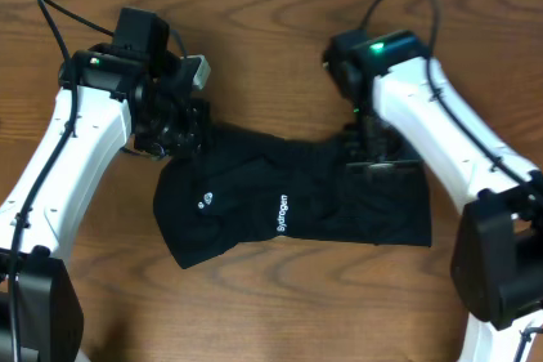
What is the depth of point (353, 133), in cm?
79.3
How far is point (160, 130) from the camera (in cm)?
68.4
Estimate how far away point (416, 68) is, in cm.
59.2
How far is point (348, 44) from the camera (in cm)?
70.6
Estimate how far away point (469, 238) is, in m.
0.495
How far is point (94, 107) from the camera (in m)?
0.533
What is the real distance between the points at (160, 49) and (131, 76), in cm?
11.0
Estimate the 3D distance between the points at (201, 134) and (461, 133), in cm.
30.5
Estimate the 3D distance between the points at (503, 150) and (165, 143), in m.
0.381
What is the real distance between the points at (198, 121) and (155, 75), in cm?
7.9
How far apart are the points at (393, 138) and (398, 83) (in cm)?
14.8
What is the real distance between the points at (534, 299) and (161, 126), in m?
0.421
